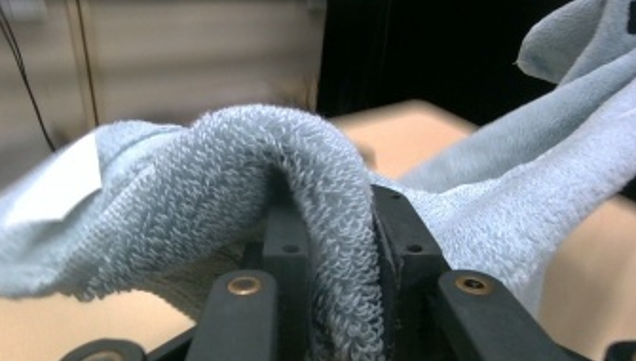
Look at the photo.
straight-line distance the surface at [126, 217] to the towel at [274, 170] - 3.8 centimetres.
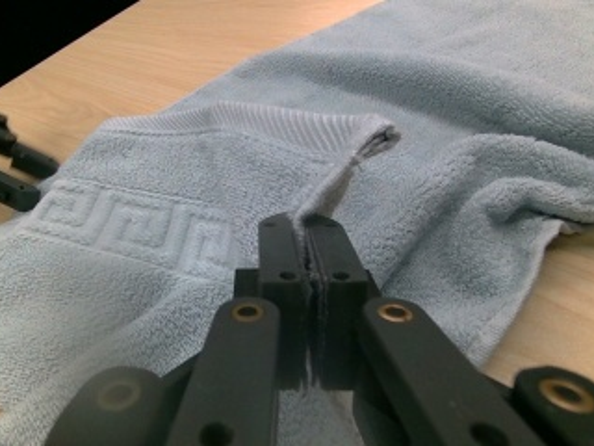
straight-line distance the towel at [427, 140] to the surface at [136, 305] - 19.1 centimetres.
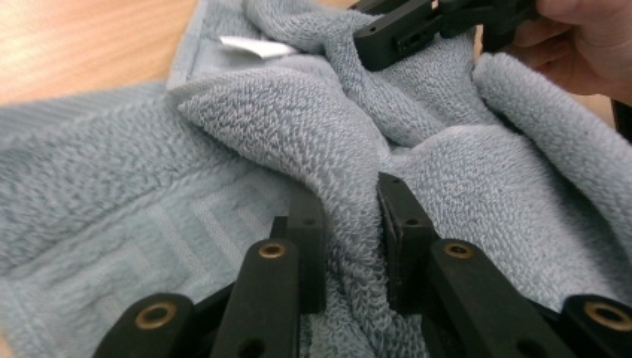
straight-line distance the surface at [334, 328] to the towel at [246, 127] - 6.2 centimetres.
